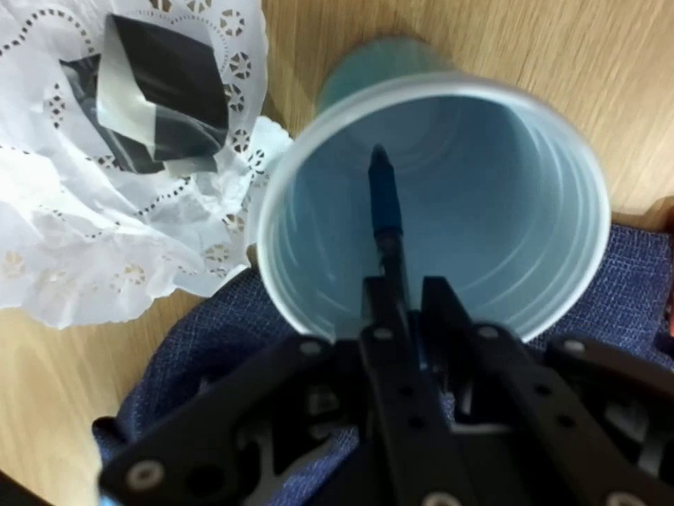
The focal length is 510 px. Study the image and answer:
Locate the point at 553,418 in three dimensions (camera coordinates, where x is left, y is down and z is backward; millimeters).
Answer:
(-38, 29, -92)

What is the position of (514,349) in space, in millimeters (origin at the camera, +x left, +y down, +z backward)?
(-41, 23, -123)

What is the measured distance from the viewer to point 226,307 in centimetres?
29.3

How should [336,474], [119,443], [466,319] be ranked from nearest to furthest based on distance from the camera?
1. [336,474]
2. [466,319]
3. [119,443]

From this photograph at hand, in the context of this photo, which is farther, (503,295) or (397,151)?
(397,151)

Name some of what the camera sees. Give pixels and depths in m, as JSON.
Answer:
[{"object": "slim dark pen", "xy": [387, 204], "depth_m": 0.189}]

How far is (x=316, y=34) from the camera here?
0.230 meters

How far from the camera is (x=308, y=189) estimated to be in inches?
7.74

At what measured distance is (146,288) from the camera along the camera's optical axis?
10.83 inches

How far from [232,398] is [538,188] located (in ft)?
0.395

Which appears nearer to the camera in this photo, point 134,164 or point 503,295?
point 503,295

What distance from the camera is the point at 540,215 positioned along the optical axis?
0.558ft

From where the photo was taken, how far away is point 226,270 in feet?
0.883

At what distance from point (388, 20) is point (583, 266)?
13.8 centimetres

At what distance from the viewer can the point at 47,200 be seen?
25.9 cm

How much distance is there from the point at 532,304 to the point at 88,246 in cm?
22.5

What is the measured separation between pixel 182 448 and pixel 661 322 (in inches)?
12.73

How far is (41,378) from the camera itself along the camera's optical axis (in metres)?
0.355
